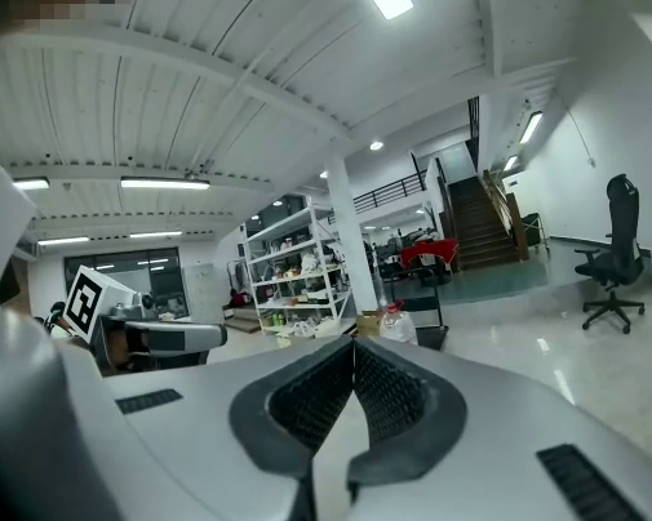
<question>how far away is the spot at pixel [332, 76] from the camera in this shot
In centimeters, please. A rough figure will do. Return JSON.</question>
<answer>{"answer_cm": 144}</answer>
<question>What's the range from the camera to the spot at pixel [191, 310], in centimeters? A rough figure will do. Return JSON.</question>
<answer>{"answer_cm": 531}</answer>
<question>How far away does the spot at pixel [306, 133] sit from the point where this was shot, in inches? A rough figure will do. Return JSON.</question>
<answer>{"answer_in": 92}</answer>
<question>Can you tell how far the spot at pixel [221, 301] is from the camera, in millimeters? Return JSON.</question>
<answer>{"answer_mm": 6183}</answer>
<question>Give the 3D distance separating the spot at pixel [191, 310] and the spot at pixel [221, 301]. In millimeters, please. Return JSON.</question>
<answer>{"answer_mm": 1036}</answer>
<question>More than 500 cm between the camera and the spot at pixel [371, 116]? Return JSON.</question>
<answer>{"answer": false}</answer>
